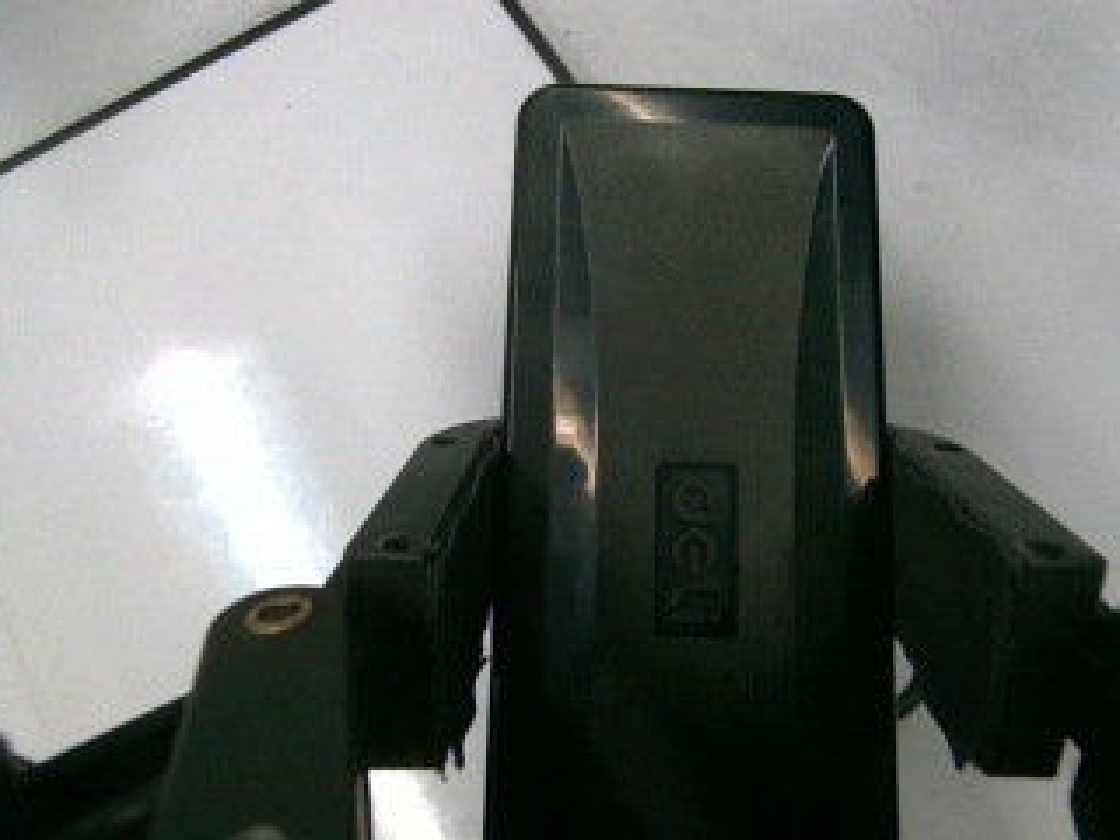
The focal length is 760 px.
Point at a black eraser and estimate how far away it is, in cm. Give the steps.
Pixel: (691, 456)
Opposite edges: (512, 461), (880, 461)
Size in the image = 880 - 512 = 368 px
Real size ≈ 4.0 cm
Distance from the camera = focal length * real size / size in the image = 760 * 4.0 / 368 = 8.3 cm
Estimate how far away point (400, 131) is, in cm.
17.8
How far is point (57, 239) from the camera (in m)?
0.18
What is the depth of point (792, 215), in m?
0.09
